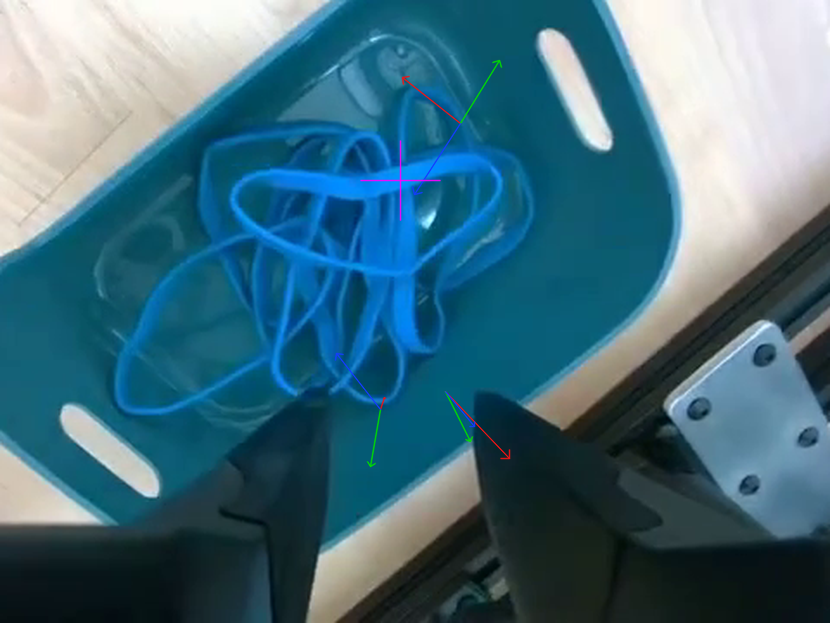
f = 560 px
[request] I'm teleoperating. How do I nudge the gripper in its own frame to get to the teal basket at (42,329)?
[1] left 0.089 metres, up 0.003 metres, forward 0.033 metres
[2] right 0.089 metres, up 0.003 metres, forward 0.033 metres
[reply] 1
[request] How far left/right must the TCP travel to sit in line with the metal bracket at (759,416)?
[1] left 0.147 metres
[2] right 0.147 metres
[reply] 2
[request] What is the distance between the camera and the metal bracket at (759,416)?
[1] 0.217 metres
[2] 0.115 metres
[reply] 1
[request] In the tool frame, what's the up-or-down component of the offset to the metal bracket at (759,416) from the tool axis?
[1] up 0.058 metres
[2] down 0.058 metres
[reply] 2
